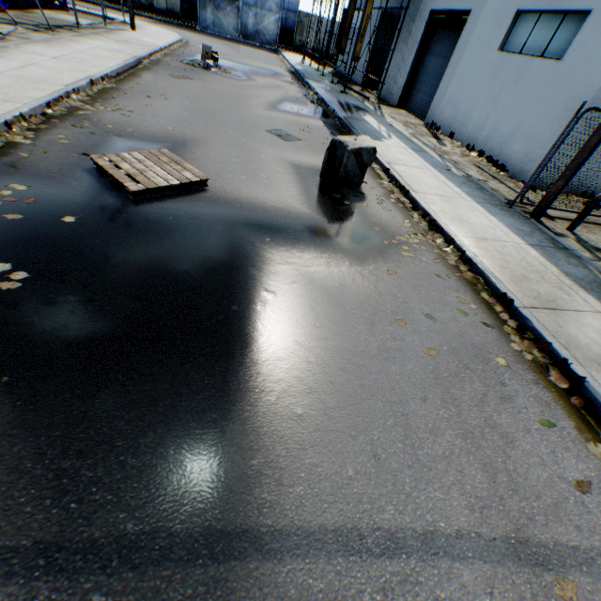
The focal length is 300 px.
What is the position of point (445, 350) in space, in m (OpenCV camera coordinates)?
(1.65, 0.57, 3.43)

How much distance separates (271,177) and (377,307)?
3874mm

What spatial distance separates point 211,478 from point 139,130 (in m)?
7.29

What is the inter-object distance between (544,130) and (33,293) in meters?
12.1

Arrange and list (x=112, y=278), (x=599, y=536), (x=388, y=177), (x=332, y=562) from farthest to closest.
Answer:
(x=388, y=177) > (x=112, y=278) > (x=599, y=536) > (x=332, y=562)

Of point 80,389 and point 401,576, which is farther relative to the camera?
point 80,389

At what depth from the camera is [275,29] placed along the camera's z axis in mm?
31750

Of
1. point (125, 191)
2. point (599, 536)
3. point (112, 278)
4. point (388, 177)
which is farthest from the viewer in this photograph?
point (388, 177)

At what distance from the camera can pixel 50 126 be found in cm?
572

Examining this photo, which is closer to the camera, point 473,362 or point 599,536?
point 599,536

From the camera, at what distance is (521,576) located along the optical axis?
1989mm

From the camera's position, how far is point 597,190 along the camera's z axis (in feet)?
30.9

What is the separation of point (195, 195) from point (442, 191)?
18.6 ft

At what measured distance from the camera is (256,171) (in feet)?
20.4

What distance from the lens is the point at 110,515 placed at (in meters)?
1.79

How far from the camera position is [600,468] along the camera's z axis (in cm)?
272

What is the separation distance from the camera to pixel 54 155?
4.91 metres

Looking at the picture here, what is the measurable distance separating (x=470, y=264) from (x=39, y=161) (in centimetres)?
698

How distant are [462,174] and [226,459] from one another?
9.74 m

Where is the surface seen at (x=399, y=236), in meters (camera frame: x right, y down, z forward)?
(1.75, -1.14, 5.31)

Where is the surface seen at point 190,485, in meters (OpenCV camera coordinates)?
(-0.73, 1.22, 1.98)

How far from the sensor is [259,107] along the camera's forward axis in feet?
34.8

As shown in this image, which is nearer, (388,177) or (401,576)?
(401,576)
